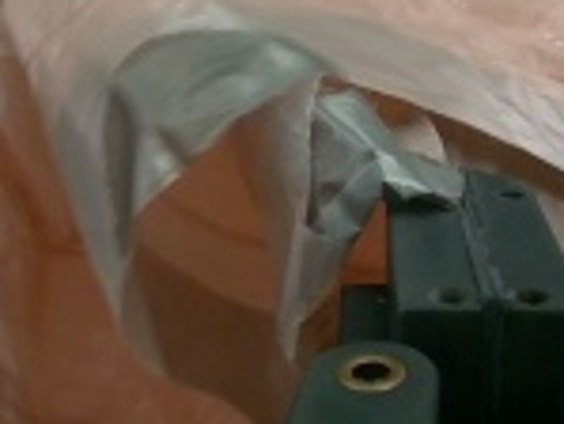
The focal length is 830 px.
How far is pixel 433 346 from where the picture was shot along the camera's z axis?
0.258 ft

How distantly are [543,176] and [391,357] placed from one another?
69 mm

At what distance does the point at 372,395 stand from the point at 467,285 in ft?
0.065

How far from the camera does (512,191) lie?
110mm

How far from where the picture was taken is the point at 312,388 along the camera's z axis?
69mm

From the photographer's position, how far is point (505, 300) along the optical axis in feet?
0.257

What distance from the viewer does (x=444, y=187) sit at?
10.7 cm

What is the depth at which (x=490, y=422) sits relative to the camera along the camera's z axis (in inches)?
3.10

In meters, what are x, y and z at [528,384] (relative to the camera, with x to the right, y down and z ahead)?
(0.024, 0.017, 0.077)

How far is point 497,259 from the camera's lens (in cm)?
8.7

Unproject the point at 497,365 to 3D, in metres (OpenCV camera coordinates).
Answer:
(0.021, 0.015, 0.078)

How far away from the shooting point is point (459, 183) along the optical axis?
0.111m

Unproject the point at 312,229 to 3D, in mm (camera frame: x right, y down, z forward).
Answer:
(5, 2, 114)

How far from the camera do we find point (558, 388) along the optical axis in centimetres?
7.7
